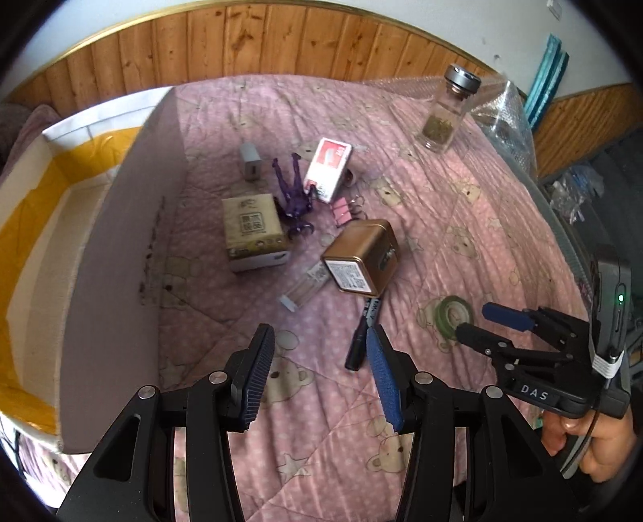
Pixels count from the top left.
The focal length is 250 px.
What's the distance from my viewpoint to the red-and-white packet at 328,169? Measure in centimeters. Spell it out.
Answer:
twenty-six centimetres
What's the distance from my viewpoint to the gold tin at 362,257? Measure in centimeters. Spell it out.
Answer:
eighteen centimetres
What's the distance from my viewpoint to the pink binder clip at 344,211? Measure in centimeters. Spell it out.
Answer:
twenty-six centimetres
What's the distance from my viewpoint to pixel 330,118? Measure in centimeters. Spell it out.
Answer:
forty centimetres
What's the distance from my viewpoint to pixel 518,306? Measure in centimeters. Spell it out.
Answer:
twenty-four centimetres
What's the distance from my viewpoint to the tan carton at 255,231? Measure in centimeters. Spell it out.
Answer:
twenty-two centimetres
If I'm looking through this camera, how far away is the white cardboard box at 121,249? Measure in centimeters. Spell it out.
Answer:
twelve centimetres
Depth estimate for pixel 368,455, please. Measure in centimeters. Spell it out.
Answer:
sixteen centimetres
